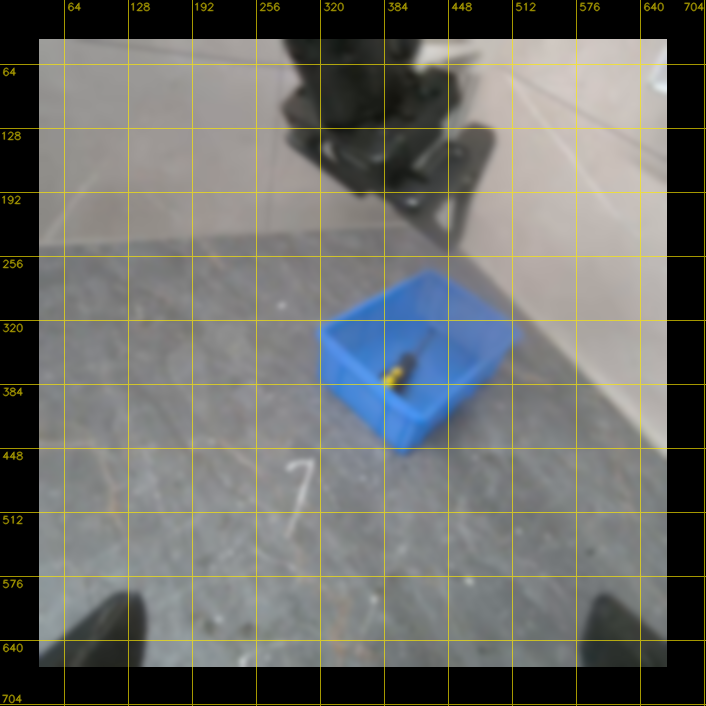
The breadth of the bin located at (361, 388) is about 13.7 cm.
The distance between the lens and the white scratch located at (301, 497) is 36.4 cm.
